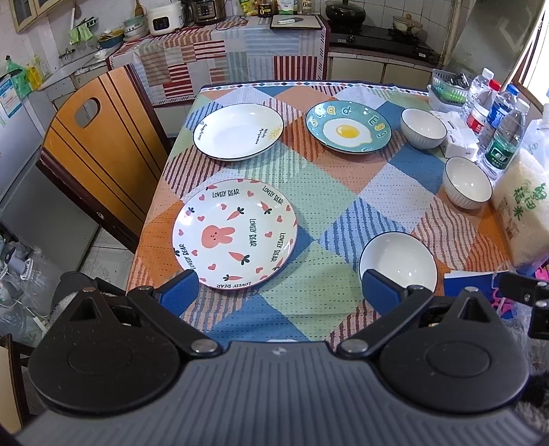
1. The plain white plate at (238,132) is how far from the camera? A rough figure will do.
Somewhere near 56 centimeters.
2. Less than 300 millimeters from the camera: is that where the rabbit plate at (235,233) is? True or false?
false
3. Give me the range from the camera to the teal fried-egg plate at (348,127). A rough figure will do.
Estimated at 56 centimeters.
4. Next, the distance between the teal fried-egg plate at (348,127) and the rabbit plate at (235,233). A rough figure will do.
It comes to 36 centimeters.
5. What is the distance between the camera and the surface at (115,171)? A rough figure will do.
It's roughly 57 centimeters from the lens.
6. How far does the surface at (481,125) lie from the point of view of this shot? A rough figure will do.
Roughly 45 centimeters from the viewpoint.
